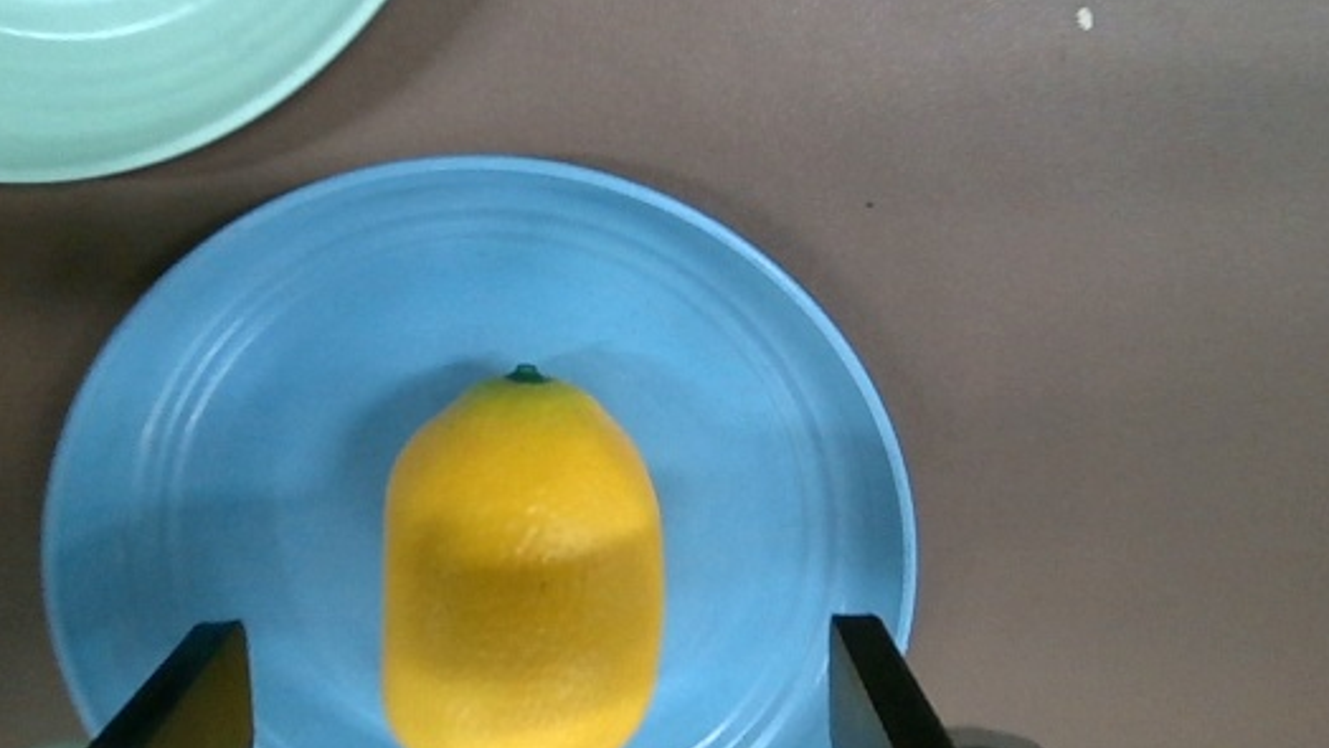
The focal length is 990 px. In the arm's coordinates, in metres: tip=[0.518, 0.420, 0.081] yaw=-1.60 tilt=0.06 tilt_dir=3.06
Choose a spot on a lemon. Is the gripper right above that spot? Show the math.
Lemon: at (523, 584)
Going straight down, the gripper lands at: (545, 583)
Error right in the image ≈ -0.004 m
Error up in the image ≈ 0.000 m
Image right, in the arm's axes = (cos(yaw), sin(yaw)) = (cos(-1.60), sin(-1.60)) = (-0.029, -1.000)
Image up, in the arm's axes = (-sin(yaw), cos(yaw)) = (1.000, -0.029)
Move = error right × image right + error up × image up = -0.004 × (-0.029, -1.000) + 0.000 × (1.000, -0.029) = (0.000, 0.004) m
Target = tip + move = (0.518, 0.420) + (0.000, 0.004) = (0.518, 0.424) m
Distance to move = √(0.000² + 0.004²) = 0.004 m
Lined up (within 0.02 m)? 0.004 < 0.02, so yes
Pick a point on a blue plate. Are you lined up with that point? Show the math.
Blue plate: at (242, 427)
Going straight down, the gripper lands at: (545, 583)
Error right in the image ≈ -0.072 m
Error up in the image ≈ 0.014 m
Image right, in the arm's axes = (cos(yaw), sin(yaw)) = (cos(-1.60), sin(-1.60)) = (-0.029, -1.000)
Image up, in the arm's axes = (-sin(yaw), cos(yaw)) = (1.000, -0.029)
Move = error right × image right + error up × image up = -0.072 × (-0.029, -1.000) + 0.014 × (1.000, -0.029) = (0.016, 0.072) m
Target = tip + move = (0.518, 0.420) + (0.016, 0.072) = (0.534, 0.492) m
Distance to move = √(0.016² + 0.072²) = 0.074 m
Lined up (within 0.02 m)? 0.074 ≥ 0.02, so no
